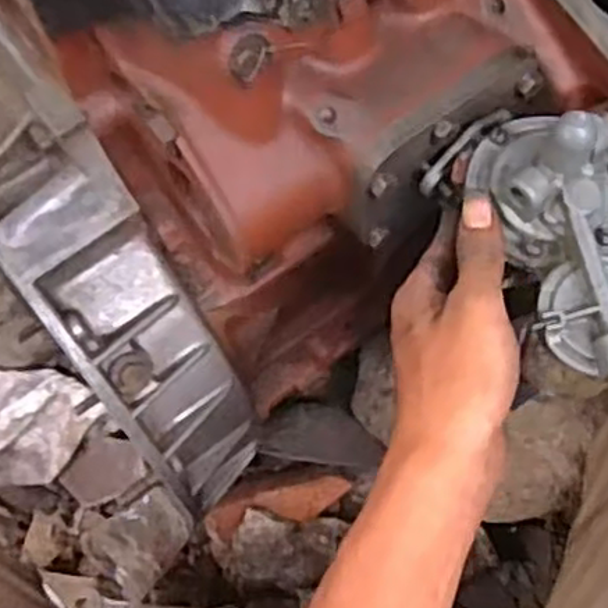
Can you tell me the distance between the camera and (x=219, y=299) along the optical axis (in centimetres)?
52.6

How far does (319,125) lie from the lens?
0.435 meters

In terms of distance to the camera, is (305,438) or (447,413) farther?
(305,438)

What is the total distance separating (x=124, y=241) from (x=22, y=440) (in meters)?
0.405

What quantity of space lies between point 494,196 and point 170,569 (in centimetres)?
50.0

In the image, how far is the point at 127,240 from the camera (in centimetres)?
48.7

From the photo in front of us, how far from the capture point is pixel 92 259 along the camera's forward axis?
48.3 centimetres

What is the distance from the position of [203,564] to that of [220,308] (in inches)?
13.80

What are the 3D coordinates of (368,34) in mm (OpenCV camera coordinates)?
(31, -129, 445)

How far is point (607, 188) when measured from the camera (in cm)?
42.6

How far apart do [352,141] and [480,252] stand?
0.082 m

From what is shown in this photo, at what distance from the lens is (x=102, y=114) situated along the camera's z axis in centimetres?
45.7

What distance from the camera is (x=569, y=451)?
0.604 m

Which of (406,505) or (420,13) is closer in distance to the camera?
(406,505)

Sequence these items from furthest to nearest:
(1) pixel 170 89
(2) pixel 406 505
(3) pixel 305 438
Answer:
(3) pixel 305 438 → (1) pixel 170 89 → (2) pixel 406 505

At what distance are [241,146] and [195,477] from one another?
0.703 feet

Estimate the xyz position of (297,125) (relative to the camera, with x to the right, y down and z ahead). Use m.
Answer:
(-0.003, -0.084, 0.439)

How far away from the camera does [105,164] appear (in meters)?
0.468

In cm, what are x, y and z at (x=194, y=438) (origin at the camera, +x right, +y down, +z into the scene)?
(-6.3, 7.8, 54.1)

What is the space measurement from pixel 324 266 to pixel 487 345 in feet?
0.771

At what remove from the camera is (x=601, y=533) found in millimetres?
522

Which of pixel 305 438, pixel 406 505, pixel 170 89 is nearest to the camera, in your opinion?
pixel 406 505

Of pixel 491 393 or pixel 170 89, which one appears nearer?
pixel 491 393
